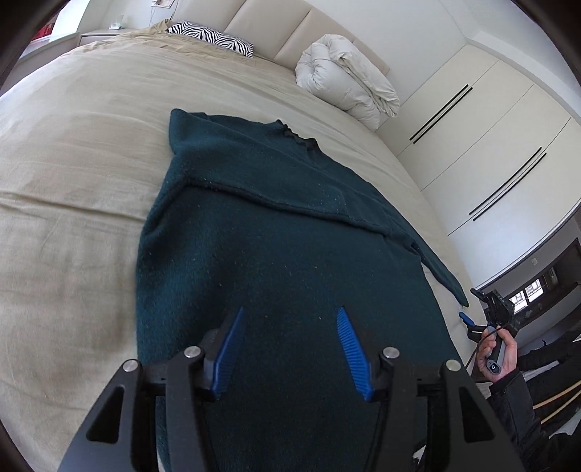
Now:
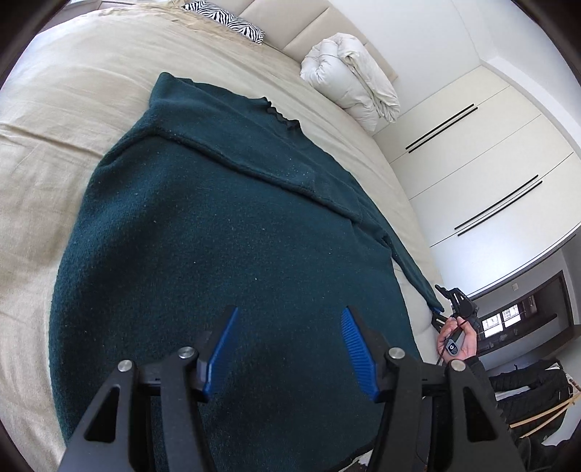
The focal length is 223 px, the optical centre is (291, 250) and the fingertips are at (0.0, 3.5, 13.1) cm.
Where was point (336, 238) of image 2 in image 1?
[375, 258]
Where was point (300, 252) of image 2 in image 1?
[349, 281]
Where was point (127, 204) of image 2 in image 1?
[189, 274]
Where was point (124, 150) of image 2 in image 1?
[164, 210]
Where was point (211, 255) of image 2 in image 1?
[279, 305]
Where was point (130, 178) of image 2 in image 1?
[181, 241]
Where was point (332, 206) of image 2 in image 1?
[365, 225]
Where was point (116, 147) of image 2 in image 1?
[156, 209]
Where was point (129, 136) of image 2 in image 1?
[166, 193]
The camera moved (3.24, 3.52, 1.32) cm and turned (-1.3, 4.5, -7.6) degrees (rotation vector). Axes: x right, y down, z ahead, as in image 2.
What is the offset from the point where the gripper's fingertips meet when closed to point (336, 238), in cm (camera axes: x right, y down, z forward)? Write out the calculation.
In image 1: (375, 258)
Lens distortion: small
Corrected for the turn = (375, 258) rotated by (1.3, -4.5, 7.6) degrees = (354, 262)
Shift in y = 262 - 238 = 24 px
Pixels from centre = 262 - 250 = 12 px
Depth = (focal length * move down - pixels from centre * move ahead) / shift = (223 * 3.52 - 12 * 1.32) / 24 = (784.96 - 15.84) / 24 = 769.12 / 24 = 32.0 cm
Right of the camera: about 6.6 cm
Down from the camera: about -1.8 cm
From the fingertips = (right, down, depth) - fingertips = (6.6, -1.8, 32.0) - (0.0, 3.5, 13.1) = (6.6, -5.3, 18.9) cm
Between the fingers? no
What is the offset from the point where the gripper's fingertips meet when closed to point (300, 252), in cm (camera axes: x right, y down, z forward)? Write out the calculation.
In image 1: (349, 281)
Lens distortion: small
Corrected for the turn = (349, 281) rotated by (1.3, -4.5, 7.6) degrees = (326, 282)
Shift in y = 282 - 252 = 30 px
Pixels from centre = 282 - 250 = 32 px
Depth = (focal length * move down - pixels from centre * move ahead) / shift = (223 * 3.52 - 32 * 1.32) / 30 = (784.96 - 42.24) / 30 = 742.72 / 30 = 24.8 cm
Right of the camera = (x - centre x) * depth / focal length = (300 - 291) * 24.8 / 223 = 1.0 cm
Down from the camera = (y - centre y) * depth / focal length = (252 - 250) * 24.8 / 223 = 0.2 cm
From the fingertips = (right, down, depth) - fingertips = (1.0, 0.2, 24.8) - (0.0, 3.5, 13.1) = (1.0, -3.3, 11.7) cm
Between the fingers? no
